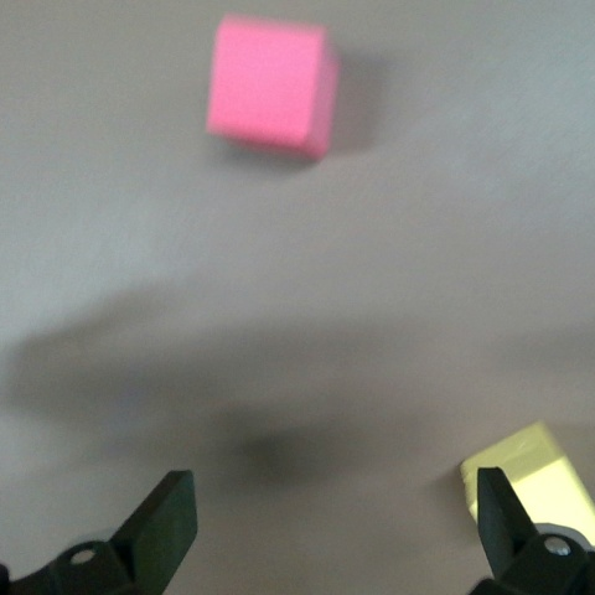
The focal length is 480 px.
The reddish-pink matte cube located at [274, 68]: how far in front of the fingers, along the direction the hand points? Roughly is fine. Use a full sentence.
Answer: Counting only the direction the gripper points, the reddish-pink matte cube located at [274, 68] is ahead of the jaw tips by 13 centimeters.
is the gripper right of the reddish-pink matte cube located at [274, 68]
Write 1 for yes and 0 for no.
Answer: 1
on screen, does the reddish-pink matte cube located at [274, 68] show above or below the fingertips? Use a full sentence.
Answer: In the picture, the reddish-pink matte cube located at [274, 68] is above the fingertips.
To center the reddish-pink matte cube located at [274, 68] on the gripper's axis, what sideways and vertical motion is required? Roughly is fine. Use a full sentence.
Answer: The alignment correction needed for the reddish-pink matte cube located at [274, 68] in the gripper's own frame is 4 centimeters to the left and 18 centimeters up.
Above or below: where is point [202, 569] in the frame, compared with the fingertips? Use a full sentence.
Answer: Point [202, 569] appears below the fingertips in the frame.
